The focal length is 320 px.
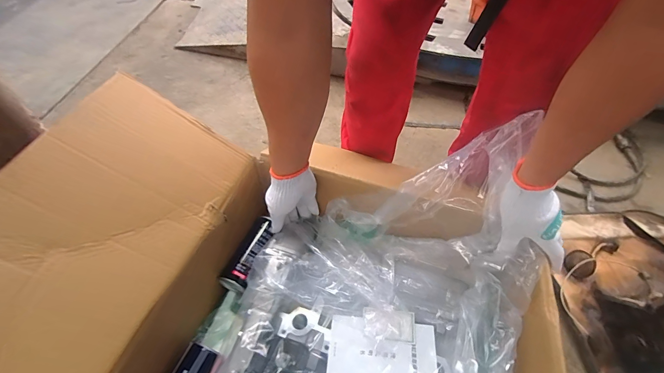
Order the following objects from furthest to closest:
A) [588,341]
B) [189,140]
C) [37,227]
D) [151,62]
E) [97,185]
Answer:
[151,62] → [588,341] → [189,140] → [97,185] → [37,227]

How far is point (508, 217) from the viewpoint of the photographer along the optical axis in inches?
19.37

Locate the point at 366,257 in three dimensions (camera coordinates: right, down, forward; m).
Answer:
(0.063, 0.129, 0.571)

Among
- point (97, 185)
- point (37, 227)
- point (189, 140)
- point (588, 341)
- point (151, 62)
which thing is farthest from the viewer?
point (151, 62)

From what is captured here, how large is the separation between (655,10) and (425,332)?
480mm

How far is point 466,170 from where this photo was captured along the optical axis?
0.525 meters

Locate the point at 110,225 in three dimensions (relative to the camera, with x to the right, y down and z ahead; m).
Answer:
(-0.334, 0.059, 0.485)

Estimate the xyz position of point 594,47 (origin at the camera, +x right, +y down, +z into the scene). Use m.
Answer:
(0.274, -0.145, 0.323)

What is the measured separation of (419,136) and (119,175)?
93.5cm

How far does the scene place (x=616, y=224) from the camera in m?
0.898

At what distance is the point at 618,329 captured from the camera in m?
0.702

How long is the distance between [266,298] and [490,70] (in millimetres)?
557

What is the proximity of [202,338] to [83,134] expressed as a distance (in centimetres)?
37.8

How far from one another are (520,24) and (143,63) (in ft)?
4.727

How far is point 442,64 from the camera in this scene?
125.8 cm

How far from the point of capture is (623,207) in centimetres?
95.4

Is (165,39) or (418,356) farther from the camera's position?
(165,39)

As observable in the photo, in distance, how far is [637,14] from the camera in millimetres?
272

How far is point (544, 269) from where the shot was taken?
0.469m

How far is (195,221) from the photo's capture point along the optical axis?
494 mm

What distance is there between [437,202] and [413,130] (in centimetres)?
68.6

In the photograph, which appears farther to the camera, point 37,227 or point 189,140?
point 189,140

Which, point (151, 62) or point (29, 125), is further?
point (151, 62)
